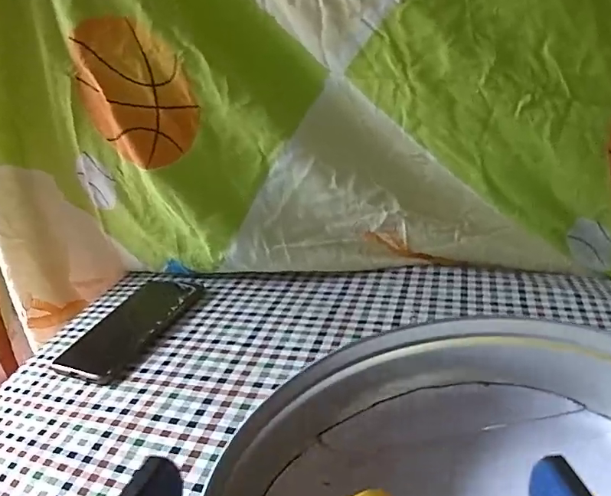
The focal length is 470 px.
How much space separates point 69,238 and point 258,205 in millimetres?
252

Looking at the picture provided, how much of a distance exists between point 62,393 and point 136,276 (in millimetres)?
215

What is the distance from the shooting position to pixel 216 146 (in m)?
0.435

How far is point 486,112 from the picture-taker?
374 mm

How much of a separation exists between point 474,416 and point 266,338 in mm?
182

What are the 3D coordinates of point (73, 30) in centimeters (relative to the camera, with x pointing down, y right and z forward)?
(-22.6, -23.2, 39.2)

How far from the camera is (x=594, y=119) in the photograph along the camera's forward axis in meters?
0.346

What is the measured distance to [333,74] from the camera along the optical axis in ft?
1.309

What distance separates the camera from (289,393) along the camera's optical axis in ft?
0.712

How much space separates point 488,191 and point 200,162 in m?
0.271

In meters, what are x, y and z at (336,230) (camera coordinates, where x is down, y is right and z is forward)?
(-0.018, 0.030, 0.455)

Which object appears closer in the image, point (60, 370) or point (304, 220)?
point (60, 370)

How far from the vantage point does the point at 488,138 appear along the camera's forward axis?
15.16 inches

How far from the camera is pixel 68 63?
0.414m

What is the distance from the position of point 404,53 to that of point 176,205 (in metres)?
0.251

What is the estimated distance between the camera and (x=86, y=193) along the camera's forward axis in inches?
18.98

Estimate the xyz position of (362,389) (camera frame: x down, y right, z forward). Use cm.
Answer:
(7.8, 3.1, 25.0)

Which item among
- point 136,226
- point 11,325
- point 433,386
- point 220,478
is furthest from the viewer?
point 11,325

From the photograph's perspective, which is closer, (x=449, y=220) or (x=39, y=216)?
(x=449, y=220)

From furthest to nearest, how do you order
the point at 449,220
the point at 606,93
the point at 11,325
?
the point at 11,325, the point at 449,220, the point at 606,93

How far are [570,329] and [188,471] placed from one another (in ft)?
0.771

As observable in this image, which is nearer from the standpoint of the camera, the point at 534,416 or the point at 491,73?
the point at 534,416

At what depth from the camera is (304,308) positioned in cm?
41.6
